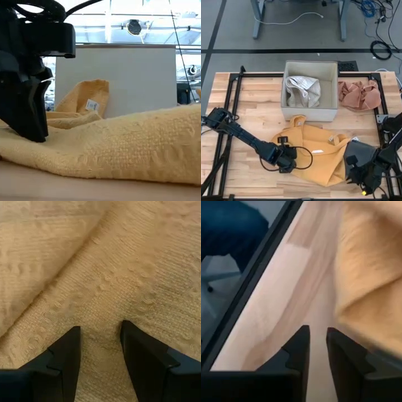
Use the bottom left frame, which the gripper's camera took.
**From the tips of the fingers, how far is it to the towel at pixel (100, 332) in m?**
0.006 m

